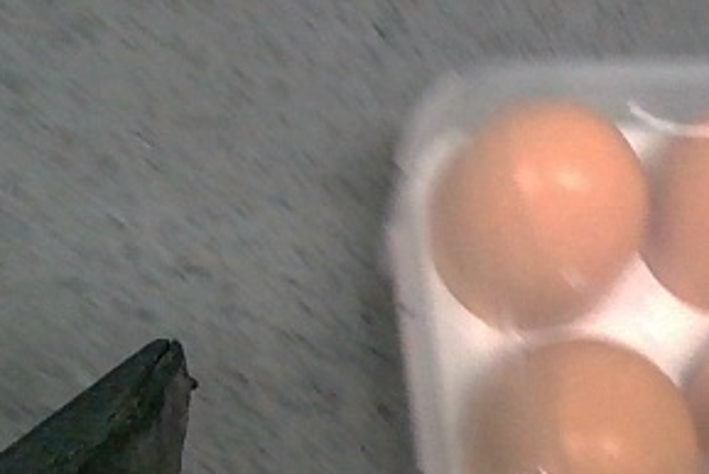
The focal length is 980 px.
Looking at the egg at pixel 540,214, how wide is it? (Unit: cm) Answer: 3.7 cm
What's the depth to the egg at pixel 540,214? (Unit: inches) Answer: 6.8 in
